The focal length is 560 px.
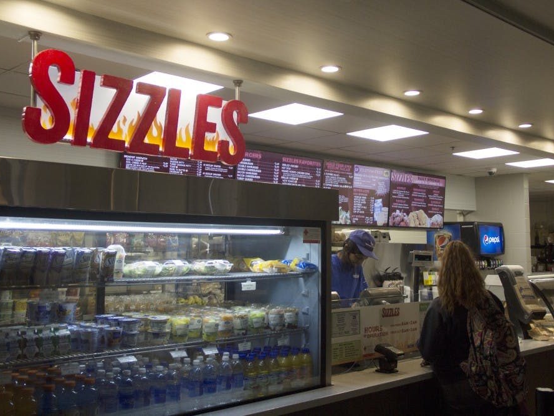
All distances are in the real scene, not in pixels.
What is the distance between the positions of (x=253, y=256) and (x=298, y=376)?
71 cm

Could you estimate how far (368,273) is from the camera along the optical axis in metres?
7.22

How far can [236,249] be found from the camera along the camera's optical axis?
3091mm

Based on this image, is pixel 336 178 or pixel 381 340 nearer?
pixel 381 340

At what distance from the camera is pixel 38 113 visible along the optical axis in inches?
119

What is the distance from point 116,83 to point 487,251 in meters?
7.41

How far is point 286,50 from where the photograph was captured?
373cm

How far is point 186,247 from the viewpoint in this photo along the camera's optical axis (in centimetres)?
293

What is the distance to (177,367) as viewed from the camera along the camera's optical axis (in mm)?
2680

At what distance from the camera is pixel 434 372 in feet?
10.8

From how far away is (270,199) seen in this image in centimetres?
276

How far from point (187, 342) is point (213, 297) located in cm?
49

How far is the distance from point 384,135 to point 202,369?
13.8 ft

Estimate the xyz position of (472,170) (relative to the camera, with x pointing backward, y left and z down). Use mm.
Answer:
(-8955, -3163, -606)

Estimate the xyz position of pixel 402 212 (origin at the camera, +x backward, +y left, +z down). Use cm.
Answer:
(-808, -183, 7)

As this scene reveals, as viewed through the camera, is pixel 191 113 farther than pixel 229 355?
Yes

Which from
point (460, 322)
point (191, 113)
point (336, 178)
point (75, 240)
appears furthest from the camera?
point (336, 178)

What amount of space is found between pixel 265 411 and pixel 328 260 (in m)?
0.89

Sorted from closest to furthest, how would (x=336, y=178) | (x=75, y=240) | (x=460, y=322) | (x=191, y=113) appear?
(x=75, y=240) → (x=460, y=322) → (x=191, y=113) → (x=336, y=178)

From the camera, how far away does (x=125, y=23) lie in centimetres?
336

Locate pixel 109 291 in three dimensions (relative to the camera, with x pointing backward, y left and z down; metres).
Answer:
(-2.71, 0.81, 0.41)

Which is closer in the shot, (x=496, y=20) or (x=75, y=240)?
(x=75, y=240)

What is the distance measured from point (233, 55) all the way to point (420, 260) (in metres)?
3.18
